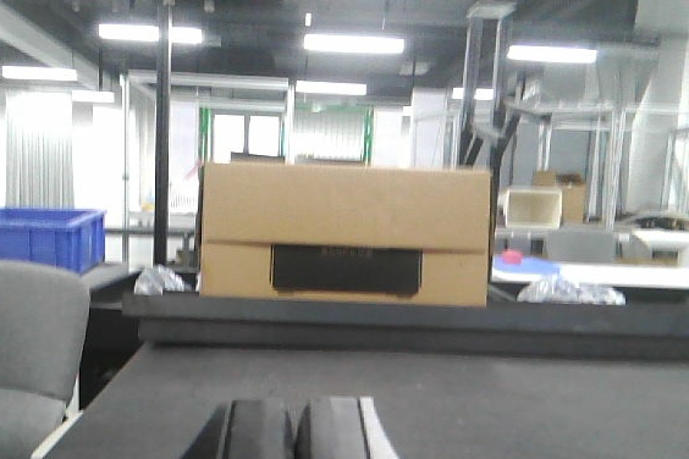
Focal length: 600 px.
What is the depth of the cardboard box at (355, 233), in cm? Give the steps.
True size ≈ 45.4 cm
Endpoints: (203, 228), (487, 238)
Size in the image = √((487 - 203)² + (238 - 228)²) = 284 px
Depth = focal length × true size / size in the image = 600 × 45.4 / 284 = 95.9 cm
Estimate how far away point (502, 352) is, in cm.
96.5
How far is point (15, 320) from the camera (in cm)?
115.3
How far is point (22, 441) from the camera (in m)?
1.114
